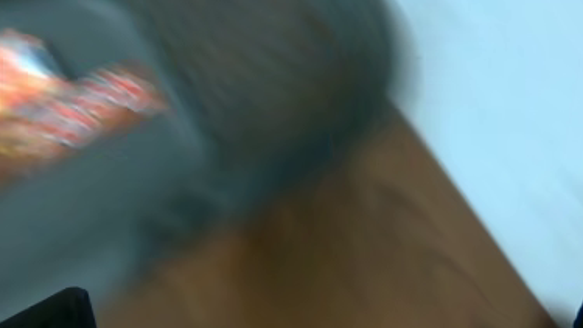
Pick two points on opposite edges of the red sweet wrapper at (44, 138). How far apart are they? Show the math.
Physical span: about 4.9 cm
Edge pixels: (27, 104), (55, 160)
Apparent span = sqrt((55 - 27)^2 + (160 - 104)^2) = 63 px
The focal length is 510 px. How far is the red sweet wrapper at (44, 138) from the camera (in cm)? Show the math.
Depth = focal length * physical span / apparent span = 510 * 4.9 / 63 = 39.7 cm
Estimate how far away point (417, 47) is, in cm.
58.9
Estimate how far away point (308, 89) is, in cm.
30.6
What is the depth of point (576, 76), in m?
0.478
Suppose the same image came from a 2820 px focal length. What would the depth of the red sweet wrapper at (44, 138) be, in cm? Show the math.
Depth = focal length * physical span / apparent span = 2820 * 4.9 / 63 = 219.3 cm
